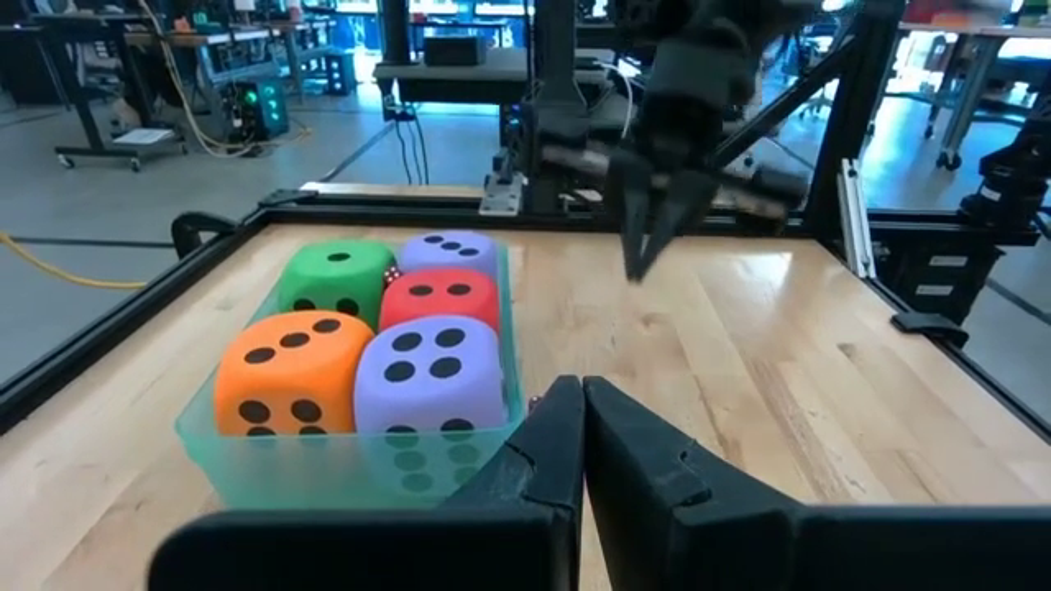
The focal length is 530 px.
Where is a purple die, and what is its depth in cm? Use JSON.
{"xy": [454, 247], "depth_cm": 45.0}
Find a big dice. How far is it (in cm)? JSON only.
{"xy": [293, 355], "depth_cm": 30.4}
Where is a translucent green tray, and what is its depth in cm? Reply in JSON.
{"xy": [316, 470], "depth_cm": 28.2}
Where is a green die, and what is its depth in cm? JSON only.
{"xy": [334, 271], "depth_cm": 40.3}
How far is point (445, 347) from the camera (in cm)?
30.3
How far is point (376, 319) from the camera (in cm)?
40.8
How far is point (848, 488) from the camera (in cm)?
33.3
